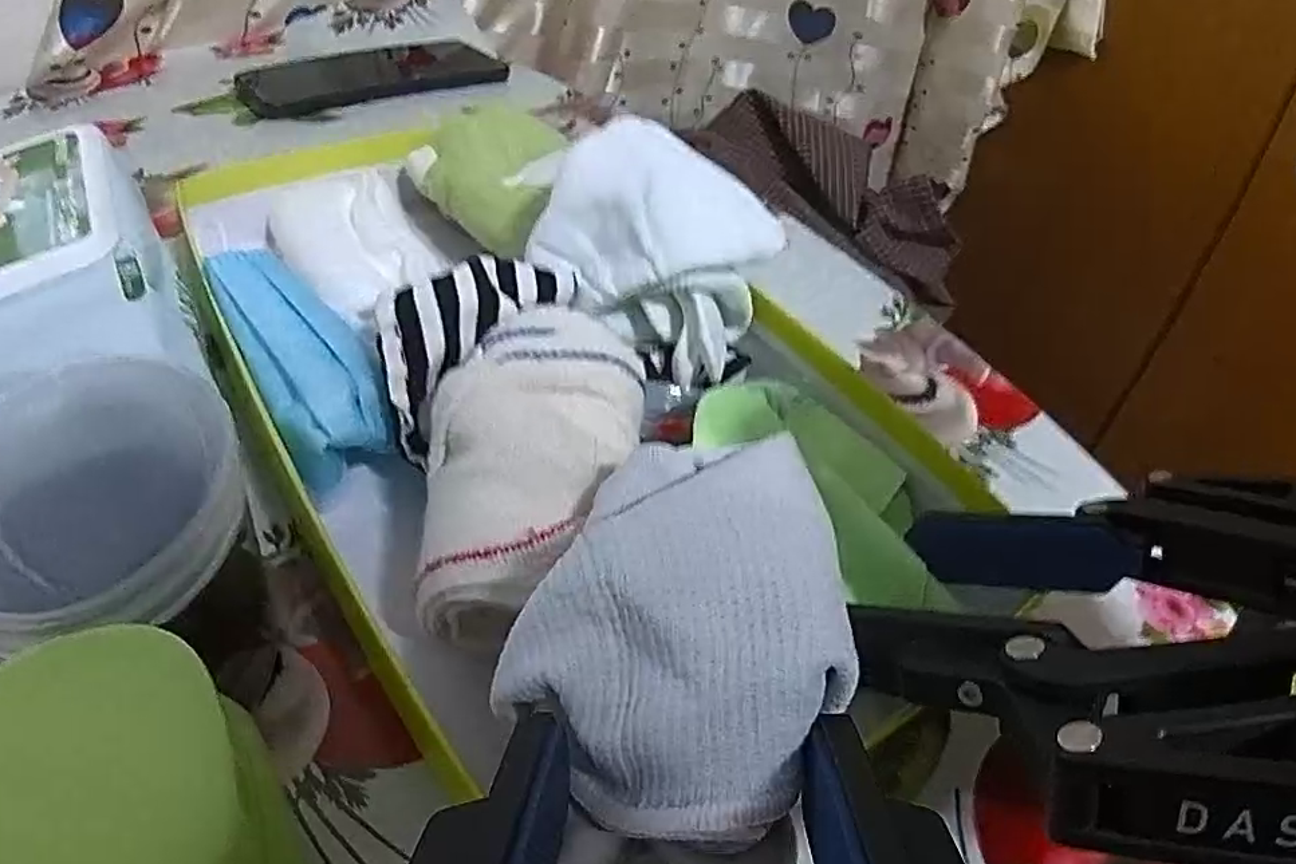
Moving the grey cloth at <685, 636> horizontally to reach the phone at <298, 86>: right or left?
left

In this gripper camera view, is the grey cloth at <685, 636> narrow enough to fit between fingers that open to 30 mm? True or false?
false

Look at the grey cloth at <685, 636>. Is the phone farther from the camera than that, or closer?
farther

